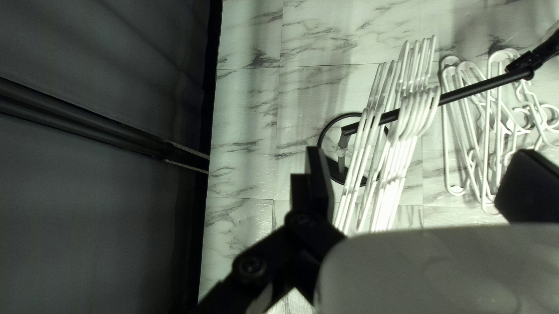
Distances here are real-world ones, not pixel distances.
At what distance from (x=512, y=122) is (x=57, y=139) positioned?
0.807 metres

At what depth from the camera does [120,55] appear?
617 millimetres

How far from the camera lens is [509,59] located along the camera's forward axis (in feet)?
2.126

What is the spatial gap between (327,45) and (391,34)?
0.463 feet

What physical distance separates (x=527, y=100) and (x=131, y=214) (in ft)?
2.706

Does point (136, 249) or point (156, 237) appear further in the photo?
point (156, 237)

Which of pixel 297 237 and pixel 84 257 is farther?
pixel 84 257

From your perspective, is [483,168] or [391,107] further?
[483,168]

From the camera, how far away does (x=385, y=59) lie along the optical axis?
0.702m

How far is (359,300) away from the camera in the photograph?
0.069 metres

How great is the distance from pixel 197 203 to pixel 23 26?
1.858 feet

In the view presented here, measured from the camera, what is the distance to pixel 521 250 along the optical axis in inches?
3.03

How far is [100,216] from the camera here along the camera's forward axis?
1.888 ft

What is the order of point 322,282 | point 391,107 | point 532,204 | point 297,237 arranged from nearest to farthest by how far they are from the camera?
point 322,282 < point 297,237 < point 532,204 < point 391,107

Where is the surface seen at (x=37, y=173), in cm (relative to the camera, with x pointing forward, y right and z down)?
(46.3, -35.1, 1.2)

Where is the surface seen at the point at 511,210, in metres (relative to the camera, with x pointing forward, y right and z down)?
(0.143, 0.104, 0.020)

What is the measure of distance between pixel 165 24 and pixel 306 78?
365 mm

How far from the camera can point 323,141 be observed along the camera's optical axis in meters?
0.699

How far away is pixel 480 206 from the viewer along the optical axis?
2.019 feet

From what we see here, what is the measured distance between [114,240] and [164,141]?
248 mm

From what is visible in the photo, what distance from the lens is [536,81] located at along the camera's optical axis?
63.1 centimetres

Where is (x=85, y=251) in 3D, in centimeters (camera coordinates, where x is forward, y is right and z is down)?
(54.1, -32.9, 14.7)

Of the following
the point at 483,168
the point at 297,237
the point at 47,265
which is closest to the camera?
the point at 297,237
